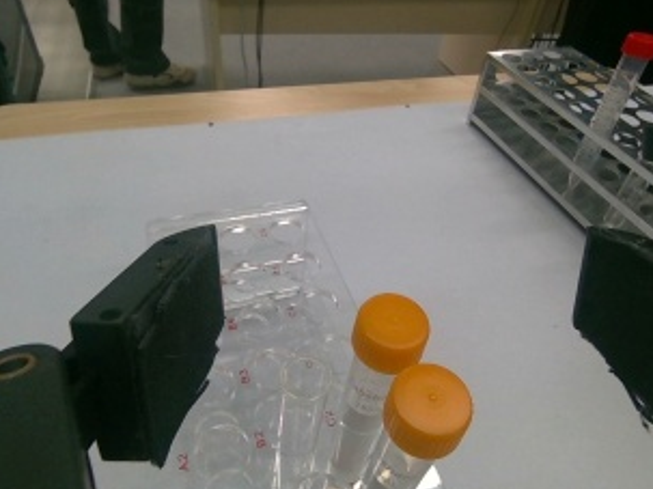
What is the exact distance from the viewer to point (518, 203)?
376mm

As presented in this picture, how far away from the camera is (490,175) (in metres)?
0.404

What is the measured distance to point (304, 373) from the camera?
175 mm

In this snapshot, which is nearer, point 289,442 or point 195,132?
point 289,442

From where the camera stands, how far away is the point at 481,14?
158.3cm

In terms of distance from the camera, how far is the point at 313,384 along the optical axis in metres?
0.171

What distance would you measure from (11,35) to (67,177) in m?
1.491

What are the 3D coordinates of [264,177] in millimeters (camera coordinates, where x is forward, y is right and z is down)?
(375, -49, -53)

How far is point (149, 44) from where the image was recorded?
1715mm

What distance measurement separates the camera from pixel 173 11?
257.6 centimetres

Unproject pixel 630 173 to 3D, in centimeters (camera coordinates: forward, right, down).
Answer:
(30.9, 20.9, -4.9)

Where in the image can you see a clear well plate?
(251, 268)

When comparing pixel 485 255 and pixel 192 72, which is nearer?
pixel 485 255

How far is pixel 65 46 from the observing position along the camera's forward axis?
2.137 m

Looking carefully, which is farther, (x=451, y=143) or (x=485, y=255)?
(x=451, y=143)

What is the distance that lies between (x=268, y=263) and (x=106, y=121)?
326mm

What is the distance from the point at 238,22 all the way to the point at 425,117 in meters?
1.205

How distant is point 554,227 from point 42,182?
38.8 centimetres
